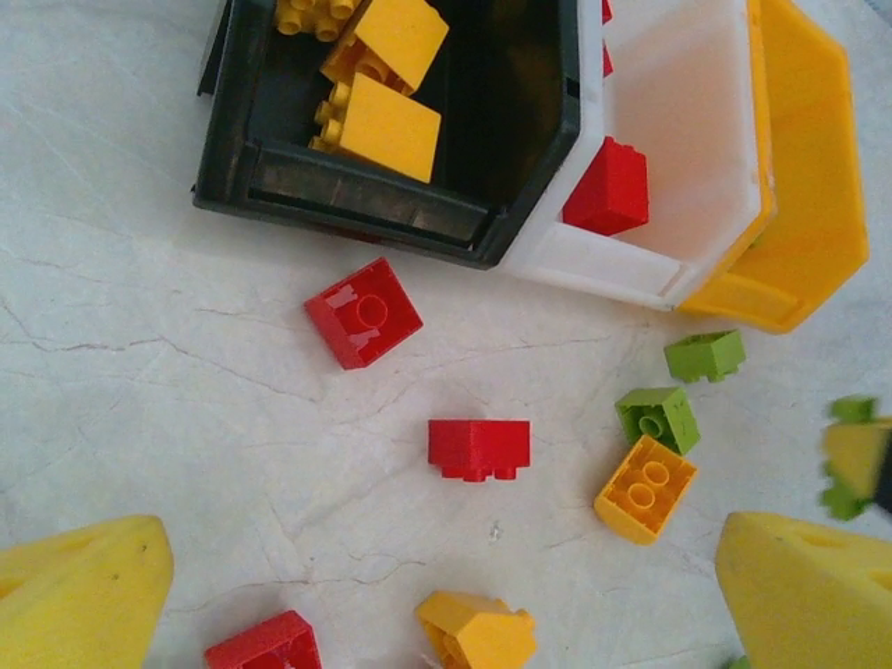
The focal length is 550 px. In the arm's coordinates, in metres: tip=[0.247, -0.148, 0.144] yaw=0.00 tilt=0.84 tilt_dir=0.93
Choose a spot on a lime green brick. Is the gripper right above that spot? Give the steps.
Lime green brick: at (655, 411)
Where the gripper would land: (244, 490)
Gap right in the picture ≈ 0.205 m
Gap up in the picture ≈ 0.031 m
Picture right, in the arm's axes = (cos(yaw), sin(yaw)) = (cos(0.00), sin(0.00)) = (1.000, 0.000)
Picture up, in the arm's axes = (-sin(yaw), cos(yaw)) = (0.000, 1.000)
Move = gap right × picture right + gap up × picture up = 0.205 × (1.000, 0.000) + 0.031 × (0.000, 1.000) = (0.205, 0.031) m
Target = tip + move = (0.247, -0.148) + (0.205, 0.031) = (0.452, -0.117) m
Distance to move = √(0.205² + 0.031²) = 0.207 m
Lined up (within 0.02 m)? 0.207 ≥ 0.02, so no
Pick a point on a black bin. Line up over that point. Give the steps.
Black bin: at (503, 77)
Where the gripper would land: (244, 490)
Gap right in the picture ≈ 0.083 m
Gap up in the picture ≈ 0.166 m
Picture right, in the arm's axes = (cos(yaw), sin(yaw)) = (cos(0.00), sin(0.00)) = (1.000, 0.000)
Picture up, in the arm's axes = (-sin(yaw), cos(yaw)) = (0.000, 1.000)
Move = gap right × picture right + gap up × picture up = 0.083 × (1.000, 0.000) + 0.166 × (0.000, 1.000) = (0.083, 0.166) m
Target = tip + move = (0.247, -0.148) + (0.083, 0.166) = (0.330, 0.018) m
Distance to move = √(0.083² + 0.166²) = 0.186 m
Lined up already (within 0.02 m)? 0.186 ≥ 0.02, so no
